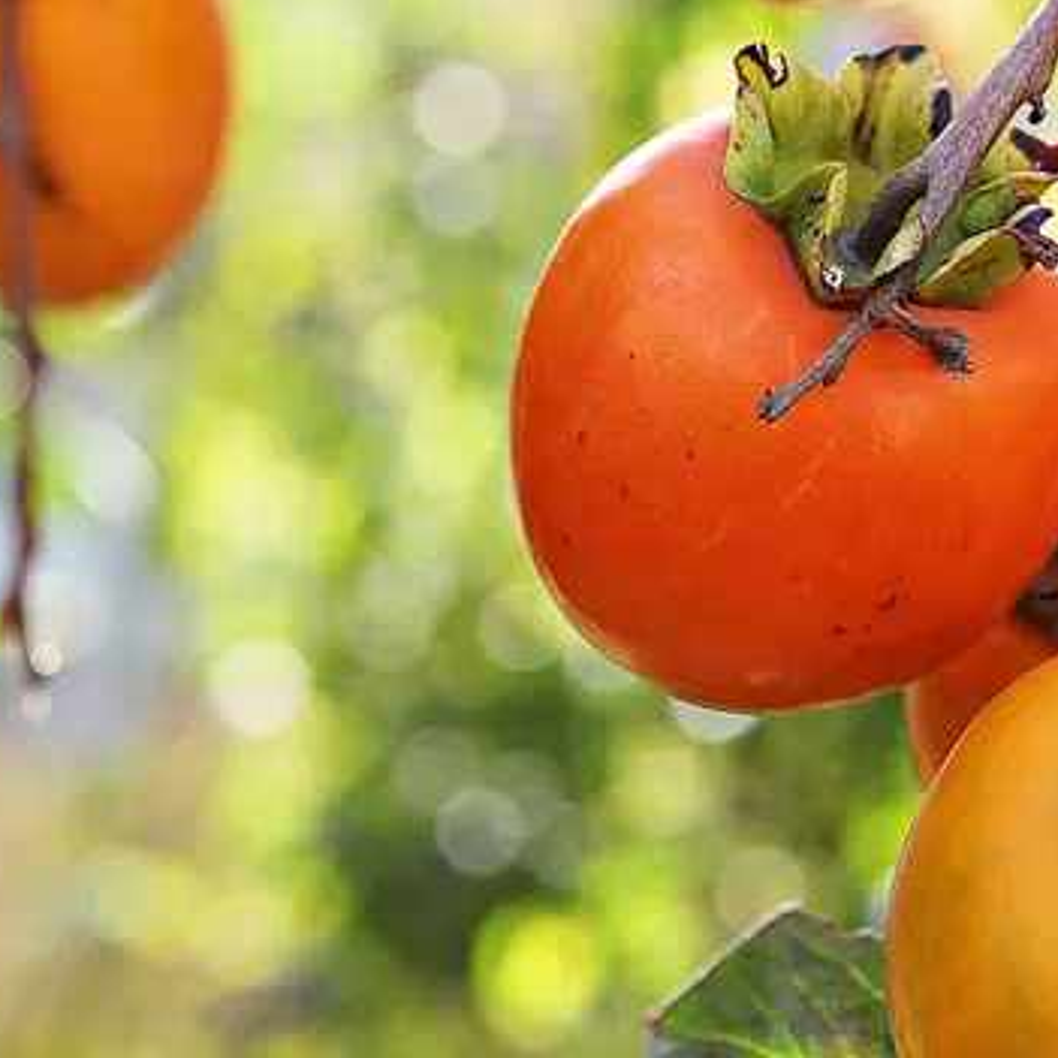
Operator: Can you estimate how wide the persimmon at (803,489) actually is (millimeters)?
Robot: 69 mm
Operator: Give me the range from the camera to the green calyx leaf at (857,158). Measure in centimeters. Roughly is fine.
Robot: 47 cm
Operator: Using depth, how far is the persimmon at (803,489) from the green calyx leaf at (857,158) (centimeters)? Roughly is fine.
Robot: 6 cm
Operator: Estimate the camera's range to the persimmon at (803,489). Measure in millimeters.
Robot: 434 mm
